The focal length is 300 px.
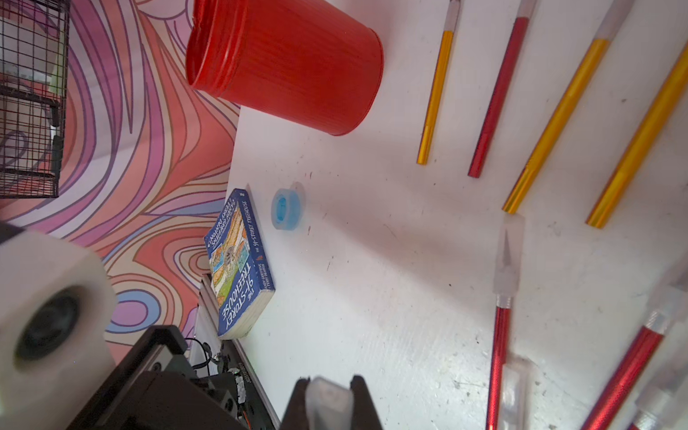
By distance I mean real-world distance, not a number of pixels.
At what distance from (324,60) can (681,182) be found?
23.0cm

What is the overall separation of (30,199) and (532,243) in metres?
0.68

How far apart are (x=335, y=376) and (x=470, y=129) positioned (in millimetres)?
250

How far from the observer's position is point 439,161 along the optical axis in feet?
0.78

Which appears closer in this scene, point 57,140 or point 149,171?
point 57,140

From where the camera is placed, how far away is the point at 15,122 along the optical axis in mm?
437

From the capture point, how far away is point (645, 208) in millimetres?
148

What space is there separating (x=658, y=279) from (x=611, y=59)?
0.349ft

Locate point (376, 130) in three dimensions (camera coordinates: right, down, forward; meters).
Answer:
(0.031, -0.076, 0.294)

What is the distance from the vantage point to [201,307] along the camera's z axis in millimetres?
675

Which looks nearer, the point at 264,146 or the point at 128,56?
the point at 264,146

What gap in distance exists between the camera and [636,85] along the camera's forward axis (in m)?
0.16

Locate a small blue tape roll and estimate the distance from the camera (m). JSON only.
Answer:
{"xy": [285, 207], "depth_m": 0.395}

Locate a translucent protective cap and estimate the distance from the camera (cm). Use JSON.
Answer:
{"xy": [329, 414], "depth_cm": 7.4}

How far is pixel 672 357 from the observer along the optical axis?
0.445 ft

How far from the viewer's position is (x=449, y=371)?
0.21 m

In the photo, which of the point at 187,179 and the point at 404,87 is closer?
the point at 404,87

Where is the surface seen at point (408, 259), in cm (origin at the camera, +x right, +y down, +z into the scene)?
(5.2, 3.5, 25.1)

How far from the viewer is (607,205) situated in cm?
15.5
